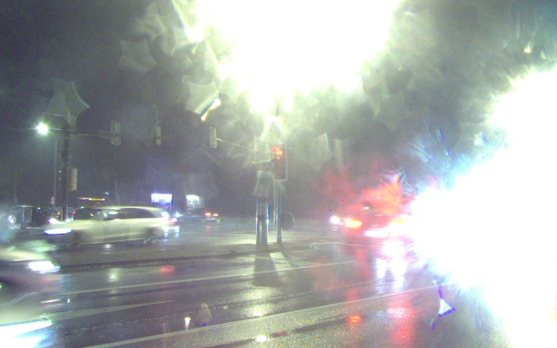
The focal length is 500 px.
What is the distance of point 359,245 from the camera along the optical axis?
11.0m

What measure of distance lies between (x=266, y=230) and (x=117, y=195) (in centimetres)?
4635

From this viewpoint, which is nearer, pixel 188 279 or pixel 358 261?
pixel 188 279

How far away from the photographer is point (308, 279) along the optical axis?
30.5 feet

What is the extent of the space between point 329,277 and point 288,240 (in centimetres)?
750

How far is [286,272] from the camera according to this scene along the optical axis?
1004cm

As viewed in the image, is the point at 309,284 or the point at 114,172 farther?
the point at 114,172

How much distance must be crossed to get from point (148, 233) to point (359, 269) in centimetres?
982

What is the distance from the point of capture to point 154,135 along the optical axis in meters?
31.4

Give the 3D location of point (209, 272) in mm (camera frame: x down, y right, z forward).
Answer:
(1903, -1401, 9822)

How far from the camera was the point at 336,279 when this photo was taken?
364 inches

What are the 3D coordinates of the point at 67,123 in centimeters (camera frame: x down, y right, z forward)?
(-255, -1117, 2558)

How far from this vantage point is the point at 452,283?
9120mm

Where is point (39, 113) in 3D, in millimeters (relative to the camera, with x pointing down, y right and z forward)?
(-3019, -12311, 24829)

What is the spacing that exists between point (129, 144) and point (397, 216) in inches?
2174

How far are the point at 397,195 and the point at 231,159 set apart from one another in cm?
3965

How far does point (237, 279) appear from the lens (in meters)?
9.26

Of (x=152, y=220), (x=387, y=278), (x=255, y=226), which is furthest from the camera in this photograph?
(x=152, y=220)

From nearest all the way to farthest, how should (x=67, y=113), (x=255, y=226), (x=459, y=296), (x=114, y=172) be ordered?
(x=459, y=296) → (x=255, y=226) → (x=67, y=113) → (x=114, y=172)

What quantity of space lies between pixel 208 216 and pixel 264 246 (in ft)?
105

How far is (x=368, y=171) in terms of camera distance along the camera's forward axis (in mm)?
49171

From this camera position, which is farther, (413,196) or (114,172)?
(114,172)

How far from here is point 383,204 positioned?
11102mm
